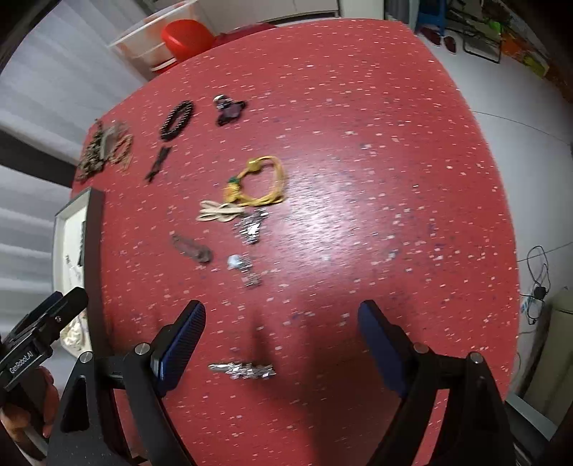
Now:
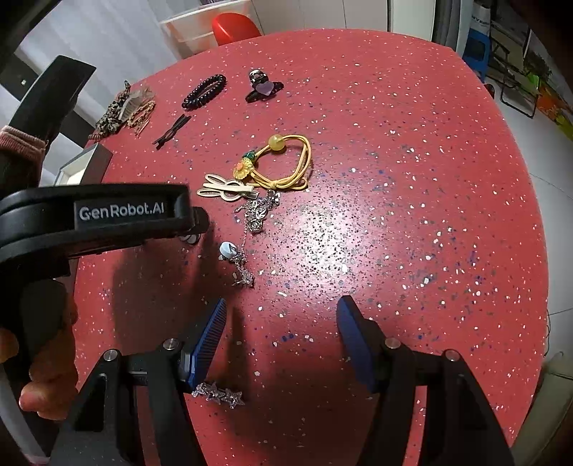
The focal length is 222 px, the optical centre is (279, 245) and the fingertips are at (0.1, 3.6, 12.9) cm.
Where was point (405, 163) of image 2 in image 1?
[363, 160]
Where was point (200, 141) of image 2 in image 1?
[186, 171]
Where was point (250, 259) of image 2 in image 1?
[255, 264]
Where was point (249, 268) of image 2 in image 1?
[255, 271]
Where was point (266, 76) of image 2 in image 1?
[230, 100]
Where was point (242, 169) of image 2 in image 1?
[230, 194]
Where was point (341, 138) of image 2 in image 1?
[306, 148]
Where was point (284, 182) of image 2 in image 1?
[266, 199]
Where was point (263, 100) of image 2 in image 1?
[232, 122]
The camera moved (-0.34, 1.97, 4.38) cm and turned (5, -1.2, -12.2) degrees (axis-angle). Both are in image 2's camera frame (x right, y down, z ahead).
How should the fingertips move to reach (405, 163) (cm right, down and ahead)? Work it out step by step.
Same point in image 1: (363, 160)
Lens distortion: too large to triangulate
Depth by eye ≈ 14.2 cm
Right of the camera ≈ 9.7 cm
Down from the camera ≈ -6.3 cm
From the fingertips = (right, down, depth) - fingertips = (9.7, -6.3, 14.2) - (0.1, 3.6, 12.9) = (9.6, -9.9, 1.3) cm
Between the fingers? no
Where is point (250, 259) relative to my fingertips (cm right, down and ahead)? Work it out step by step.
Same point in image 1: (255, 264)
Lens distortion: small
Corrected for the turn = (255, 264) rotated by (-5, 1.2, 12.2) degrees = (254, 278)
Shift in y = 278 - 259 = 19 px
Pixels from centre = 278 - 245 = 33 px
Depth = (focal length · move down - pixels from centre · move ahead) / shift = (222 · 1.97 - 33 · 4.38) / 19 = (437.34 - 144.54) / 19 = 292.8 / 19 = 15.4 cm
Right of the camera = (x - centre x) · depth / focal length = (250 - 279) · 15.4 / 222 = -2.0 cm
Down from the camera = (y - centre y) · depth / focal length = (259 - 245) · 15.4 / 222 = 1.0 cm
From the fingertips = (right, down, depth) - fingertips = (-2.0, 1.0, 15.4) - (0.1, 3.6, 12.9) = (-2.1, -2.6, 2.5) cm
Between the fingers? no
